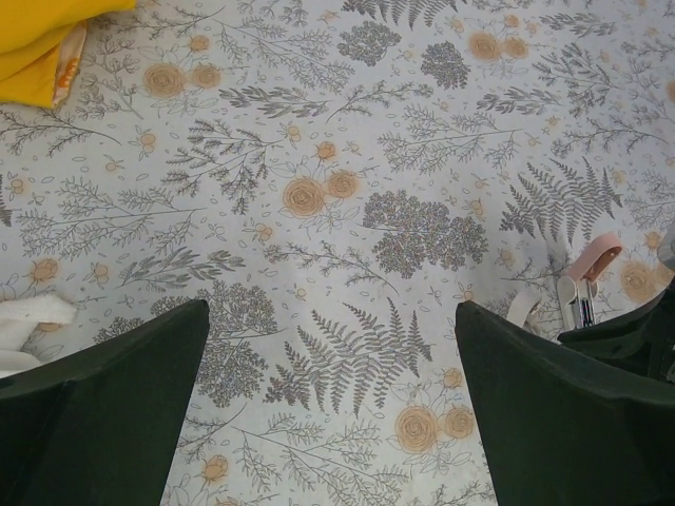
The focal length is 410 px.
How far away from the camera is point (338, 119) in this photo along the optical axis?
0.42m

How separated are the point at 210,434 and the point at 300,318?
12.1 cm

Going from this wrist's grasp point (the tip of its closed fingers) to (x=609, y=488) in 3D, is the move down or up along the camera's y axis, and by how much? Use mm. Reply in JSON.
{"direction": "down", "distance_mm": 21}

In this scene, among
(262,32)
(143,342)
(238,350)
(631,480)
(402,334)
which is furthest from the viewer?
(262,32)

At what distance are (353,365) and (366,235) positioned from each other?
0.12 metres

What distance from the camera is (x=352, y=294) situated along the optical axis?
0.38 meters

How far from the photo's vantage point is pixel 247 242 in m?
0.38

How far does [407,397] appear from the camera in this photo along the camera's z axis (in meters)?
0.37

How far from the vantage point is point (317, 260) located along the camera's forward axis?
15.18 inches

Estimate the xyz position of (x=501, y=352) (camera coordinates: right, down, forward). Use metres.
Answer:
(0.043, 0.025, 0.110)

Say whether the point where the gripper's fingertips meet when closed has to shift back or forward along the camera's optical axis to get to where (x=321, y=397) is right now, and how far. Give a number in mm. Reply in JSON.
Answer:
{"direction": "forward", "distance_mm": 208}

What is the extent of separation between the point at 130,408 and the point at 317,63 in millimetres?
418

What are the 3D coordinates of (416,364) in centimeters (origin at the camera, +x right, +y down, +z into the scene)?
(7.0, 9.7, 37.8)

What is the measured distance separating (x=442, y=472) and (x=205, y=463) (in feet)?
0.67

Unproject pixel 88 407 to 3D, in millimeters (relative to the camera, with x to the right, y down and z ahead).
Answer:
(-50, 29, 80)

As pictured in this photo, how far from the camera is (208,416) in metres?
0.34

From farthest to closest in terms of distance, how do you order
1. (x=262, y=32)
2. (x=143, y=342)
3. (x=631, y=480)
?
1. (x=262, y=32)
2. (x=143, y=342)
3. (x=631, y=480)

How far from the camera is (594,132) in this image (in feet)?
1.55

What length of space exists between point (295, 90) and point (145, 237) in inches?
8.28

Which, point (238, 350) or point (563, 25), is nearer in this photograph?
point (238, 350)

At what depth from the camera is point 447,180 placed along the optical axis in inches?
16.82

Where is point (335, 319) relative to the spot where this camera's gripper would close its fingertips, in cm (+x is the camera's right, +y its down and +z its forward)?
(0.0, 3.7, 22.6)

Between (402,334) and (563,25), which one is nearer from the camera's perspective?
(402,334)

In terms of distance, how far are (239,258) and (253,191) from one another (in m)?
0.07

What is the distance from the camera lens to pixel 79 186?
36.7 centimetres

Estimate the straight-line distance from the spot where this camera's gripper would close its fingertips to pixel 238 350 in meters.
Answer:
0.23

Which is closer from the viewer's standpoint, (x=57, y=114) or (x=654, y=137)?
(x=57, y=114)
